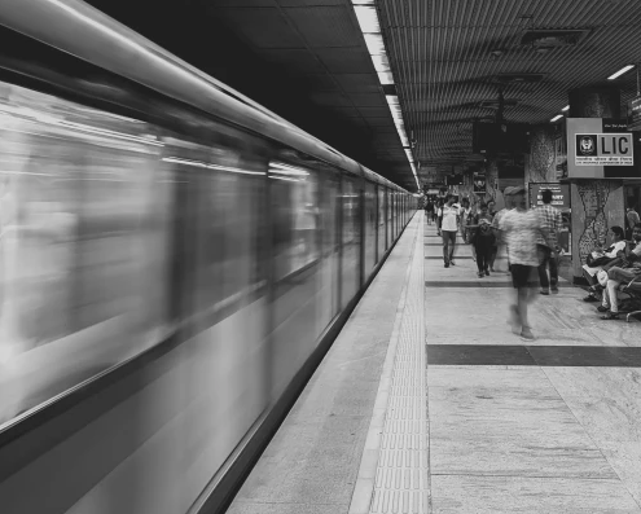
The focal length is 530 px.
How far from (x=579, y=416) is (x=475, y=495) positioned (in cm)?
140

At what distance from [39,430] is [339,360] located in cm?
404

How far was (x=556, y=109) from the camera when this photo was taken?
11.4 metres

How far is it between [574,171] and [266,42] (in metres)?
5.53

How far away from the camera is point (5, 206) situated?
129 centimetres

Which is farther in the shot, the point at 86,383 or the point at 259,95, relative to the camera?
the point at 259,95

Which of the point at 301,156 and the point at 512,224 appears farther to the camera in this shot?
the point at 512,224

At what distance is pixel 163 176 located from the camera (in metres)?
1.96

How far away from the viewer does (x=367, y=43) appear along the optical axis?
7.40 m

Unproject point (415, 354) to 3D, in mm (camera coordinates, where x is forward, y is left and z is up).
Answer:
(5322, -956, -966)

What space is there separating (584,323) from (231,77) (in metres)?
6.39

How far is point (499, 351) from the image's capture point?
5.40m

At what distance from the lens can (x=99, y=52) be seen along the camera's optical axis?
4.93 feet

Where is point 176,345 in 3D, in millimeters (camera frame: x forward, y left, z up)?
(2069, 537, -329)

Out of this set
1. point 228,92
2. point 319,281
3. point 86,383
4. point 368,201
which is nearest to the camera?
point 86,383

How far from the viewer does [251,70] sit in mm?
8737

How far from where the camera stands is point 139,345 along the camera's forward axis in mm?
1832

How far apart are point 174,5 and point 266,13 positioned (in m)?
1.01

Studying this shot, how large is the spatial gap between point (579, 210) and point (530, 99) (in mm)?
2587

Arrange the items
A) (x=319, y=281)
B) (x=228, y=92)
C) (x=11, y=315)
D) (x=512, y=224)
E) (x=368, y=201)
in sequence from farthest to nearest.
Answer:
(x=368, y=201), (x=512, y=224), (x=319, y=281), (x=228, y=92), (x=11, y=315)

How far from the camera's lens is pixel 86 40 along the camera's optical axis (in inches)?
56.9

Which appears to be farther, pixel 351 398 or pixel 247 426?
pixel 351 398

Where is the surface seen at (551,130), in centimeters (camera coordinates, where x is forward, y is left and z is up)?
(1327, -600, 330)
